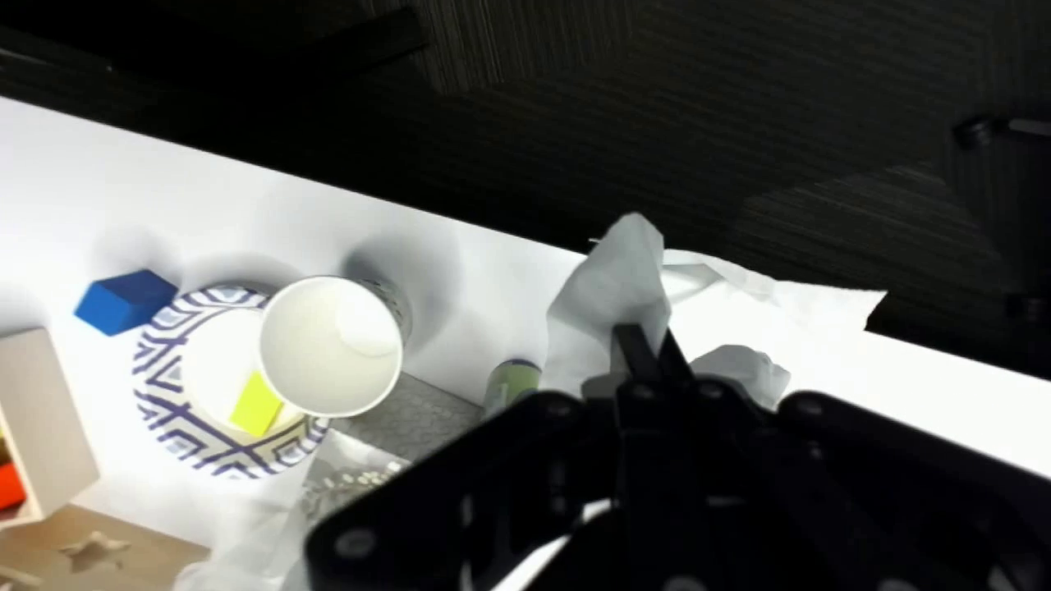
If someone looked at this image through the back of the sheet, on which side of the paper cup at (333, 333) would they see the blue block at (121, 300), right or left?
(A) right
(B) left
A
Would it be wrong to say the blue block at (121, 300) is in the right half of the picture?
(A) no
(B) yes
B
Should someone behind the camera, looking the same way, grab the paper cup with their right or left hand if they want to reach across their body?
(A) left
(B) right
B
